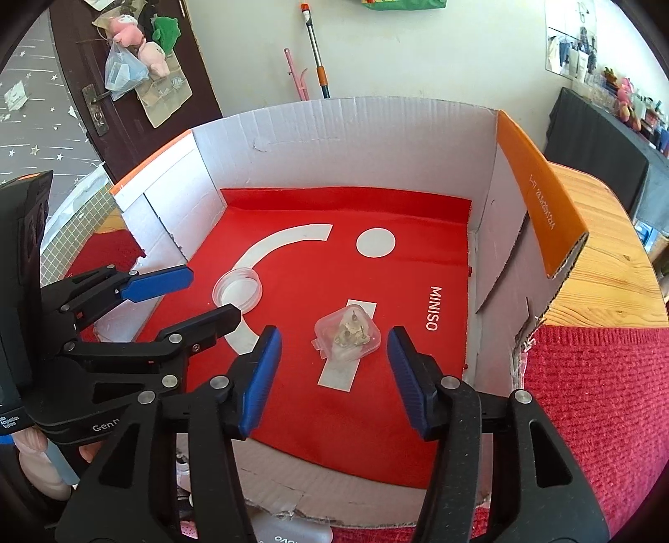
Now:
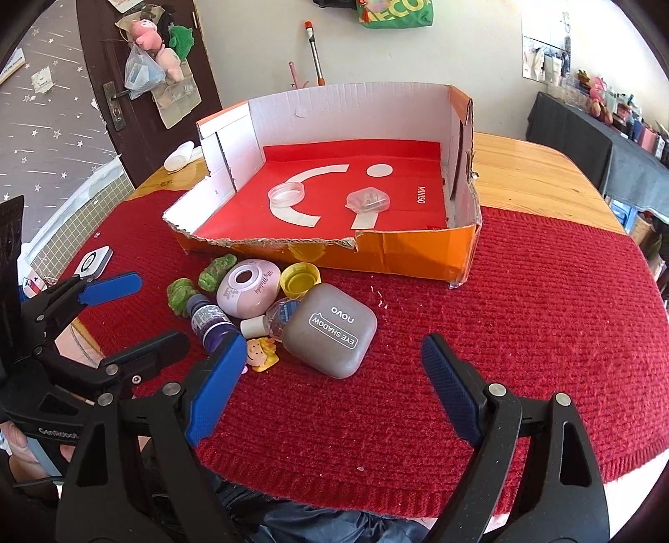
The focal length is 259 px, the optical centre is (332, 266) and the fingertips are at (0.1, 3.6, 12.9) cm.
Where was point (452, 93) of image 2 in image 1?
[501, 125]
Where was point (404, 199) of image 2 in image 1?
[406, 314]
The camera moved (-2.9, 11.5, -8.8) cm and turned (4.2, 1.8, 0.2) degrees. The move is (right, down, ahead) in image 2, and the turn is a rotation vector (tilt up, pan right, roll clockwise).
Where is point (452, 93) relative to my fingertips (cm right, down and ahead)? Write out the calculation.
Match in image 1: (501, 125)
Lens distortion: too large to triangulate
Depth ≈ 20.9 cm
Right of the camera ≈ 12.9 cm
Down from the camera ≈ -18.6 cm
Offset = (right, down, depth) − fingertips = (12.9, -18.6, 20.9) − (0.1, 3.6, 12.9) = (12.8, -22.2, 8.0) cm
Between the fingers? no
